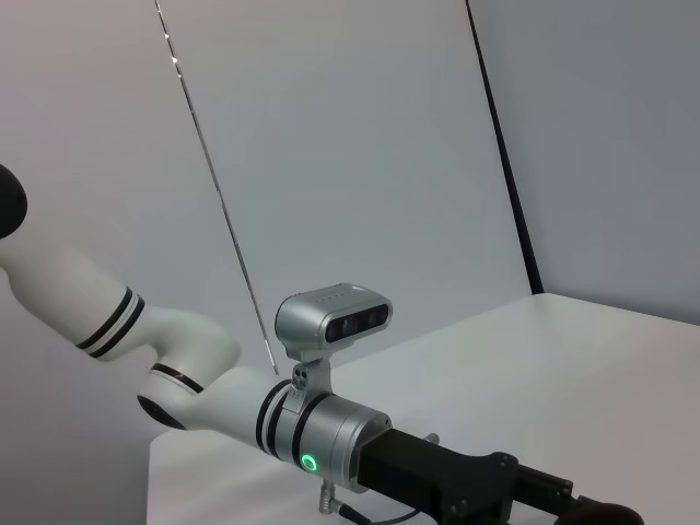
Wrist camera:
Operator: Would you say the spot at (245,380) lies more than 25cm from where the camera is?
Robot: yes
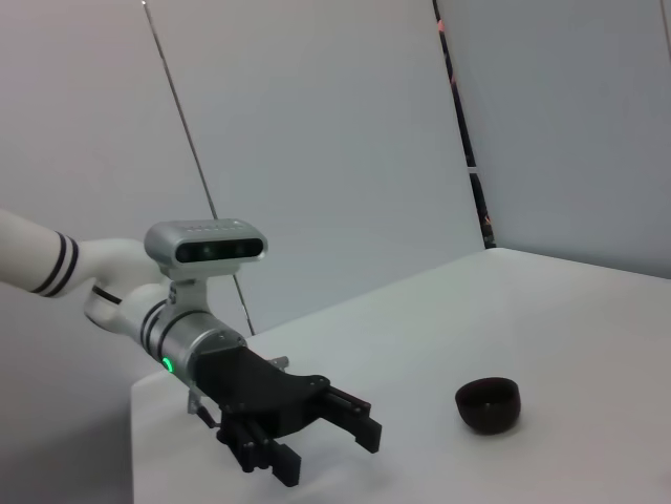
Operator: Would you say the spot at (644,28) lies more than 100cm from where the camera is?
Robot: no
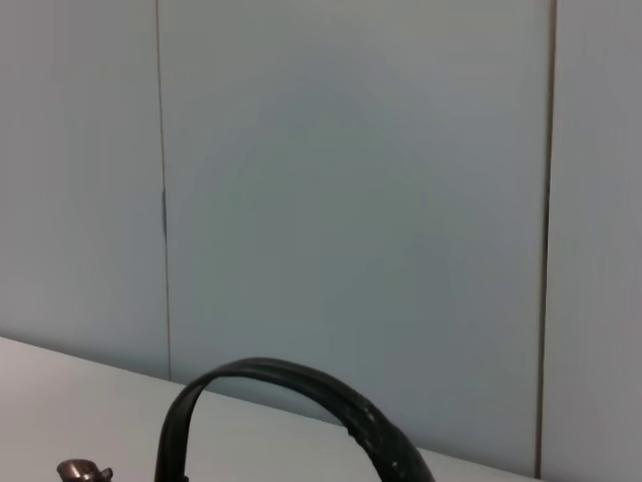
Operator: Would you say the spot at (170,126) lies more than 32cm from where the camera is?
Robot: yes
